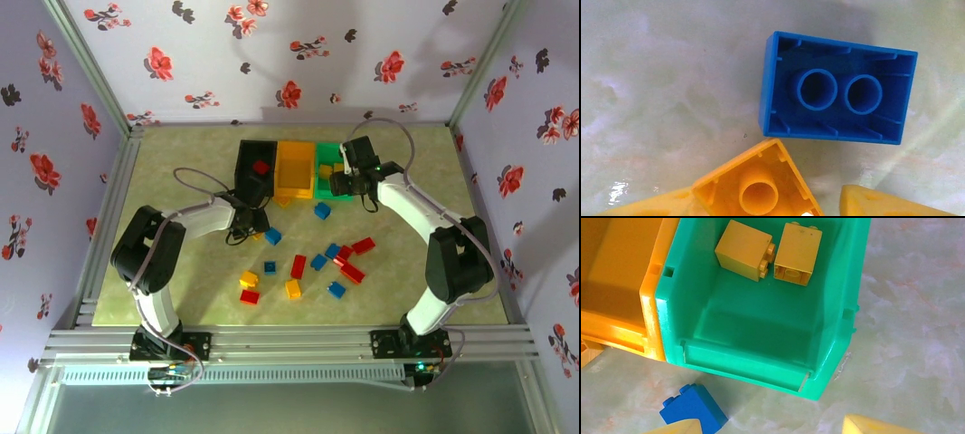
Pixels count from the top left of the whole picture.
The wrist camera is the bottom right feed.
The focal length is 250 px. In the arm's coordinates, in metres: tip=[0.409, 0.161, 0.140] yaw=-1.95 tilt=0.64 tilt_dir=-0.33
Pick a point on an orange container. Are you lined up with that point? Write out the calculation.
Orange container: pixel (612, 254)
Going straight down, the gripper lands at: (776, 402)
Error right in the image ≈ -0.155 m
Error up in the image ≈ 0.141 m
Image right, in the arm's axes = (cos(yaw), sin(yaw)) = (cos(-1.95), sin(-1.95)) = (-0.370, -0.929)
Image up, in the arm's axes = (-sin(yaw), cos(yaw)) = (0.929, -0.370)
Move = error right * image right + error up * image up = -0.155 * (-0.370, -0.929) + 0.141 * (0.929, -0.370) = (0.188, 0.092) m
New position = tip + move = (0.409, 0.161) + (0.188, 0.092) = (0.597, 0.253) m
Distance to move = sqrt(0.188^2 + 0.092^2) = 0.209 m
Lined up (within 0.02 m)? 0.209 >= 0.02, so no
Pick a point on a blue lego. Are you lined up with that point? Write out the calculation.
Blue lego: pixel (691, 410)
Going straight down, the gripper lands at: (776, 402)
Error right in the image ≈ -0.063 m
Error up in the image ≈ -0.002 m
Image right, in the arm's axes = (cos(yaw), sin(yaw)) = (cos(-1.95), sin(-1.95)) = (-0.370, -0.929)
Image up, in the arm's axes = (-sin(yaw), cos(yaw)) = (0.929, -0.370)
Move = error right * image right + error up * image up = -0.063 * (-0.370, -0.929) + (-0.002) * (0.929, -0.370) = (0.021, 0.059) m
New position = tip + move = (0.409, 0.161) + (0.021, 0.059) = (0.430, 0.220) m
Distance to move = sqrt(0.021^2 + 0.059^2) = 0.063 m
Lined up (within 0.02 m)? 0.063 >= 0.02, so no
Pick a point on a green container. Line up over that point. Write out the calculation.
Green container: pixel (745, 362)
Going straight down, the gripper lands at: (776, 402)
Error right in the image ≈ -0.020 m
Error up in the image ≈ 0.032 m
Image right, in the arm's axes = (cos(yaw), sin(yaw)) = (cos(-1.95), sin(-1.95)) = (-0.370, -0.929)
Image up, in the arm's axes = (-sin(yaw), cos(yaw)) = (0.929, -0.370)
Move = error right * image right + error up * image up = -0.020 * (-0.370, -0.929) + 0.032 * (0.929, -0.370) = (0.037, 0.007) m
New position = tip + move = (0.409, 0.161) + (0.037, 0.007) = (0.446, 0.168) m
Distance to move = sqrt(0.037^2 + 0.007^2) = 0.038 m
Lined up to begin with (within 0.02 m)? 0.038 >= 0.02, so no
